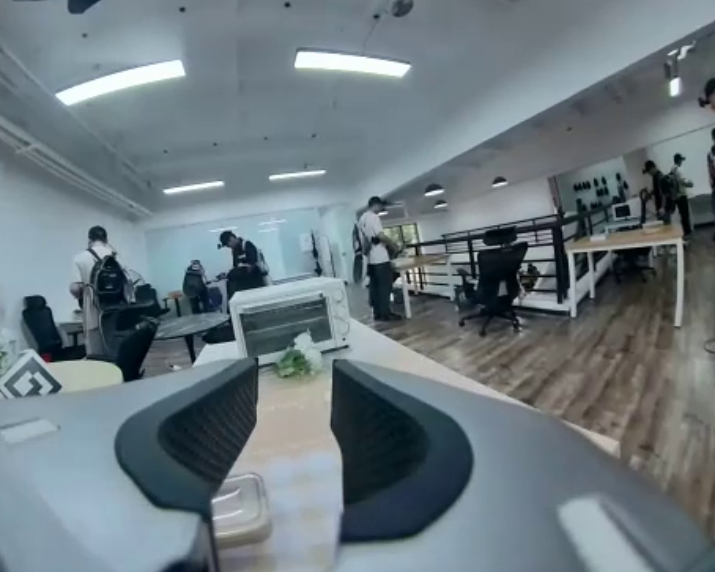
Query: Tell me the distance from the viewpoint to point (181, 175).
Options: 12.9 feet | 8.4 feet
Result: 12.9 feet
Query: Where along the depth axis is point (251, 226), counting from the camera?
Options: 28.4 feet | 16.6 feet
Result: 16.6 feet
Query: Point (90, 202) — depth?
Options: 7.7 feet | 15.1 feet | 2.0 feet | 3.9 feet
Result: 7.7 feet
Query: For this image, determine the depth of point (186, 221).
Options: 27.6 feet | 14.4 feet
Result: 14.4 feet
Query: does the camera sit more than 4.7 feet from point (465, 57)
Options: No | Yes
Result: Yes
